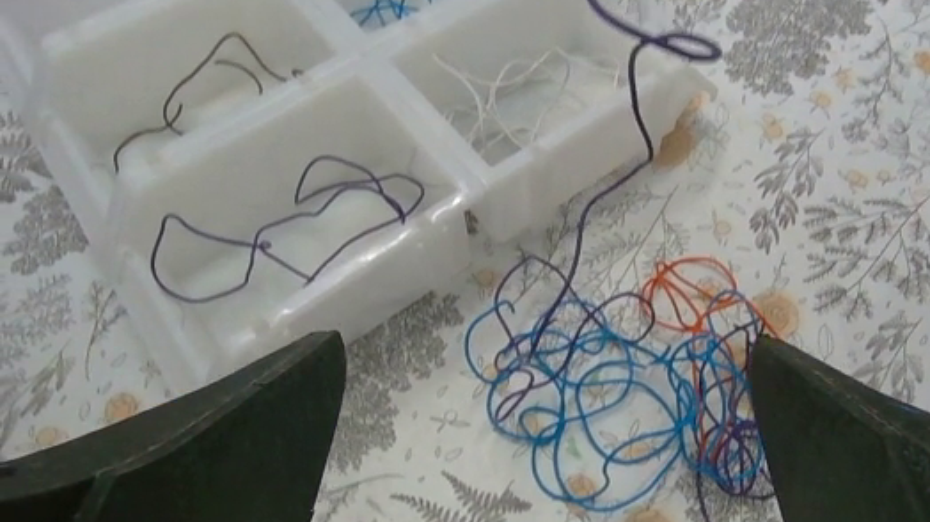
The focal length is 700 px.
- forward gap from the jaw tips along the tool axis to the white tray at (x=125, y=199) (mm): 169
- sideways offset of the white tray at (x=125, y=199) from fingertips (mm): left 219
